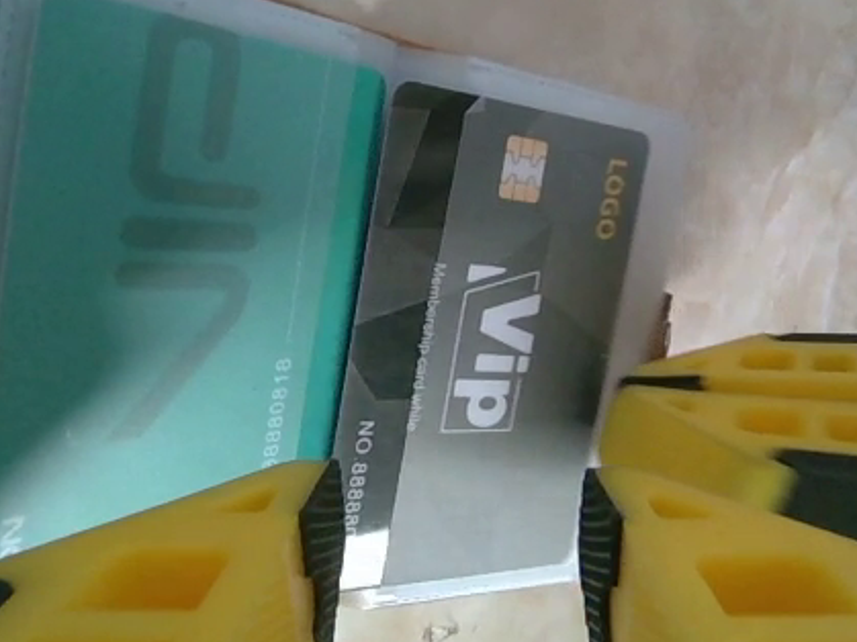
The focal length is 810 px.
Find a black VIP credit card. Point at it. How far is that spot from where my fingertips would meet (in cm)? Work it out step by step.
Where the fingertips would meet: pixel (463, 502), depth ≈ 9.4 cm
Black VIP credit card: pixel (504, 201), depth ≈ 14.0 cm
Ahead = object depth - fingertip depth = 14.0 - 9.4 = 4.6 cm
Right of the fingertips ≈ 0.7 cm
Down from the fingertips ≈ -3.6 cm
Total distance = √(ahead² + right² + down²) = √(4.6² + 0.7² + (-3.6)²) = 5.9 cm
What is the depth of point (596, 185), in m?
0.148
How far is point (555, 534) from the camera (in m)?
0.158
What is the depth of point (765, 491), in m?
0.116
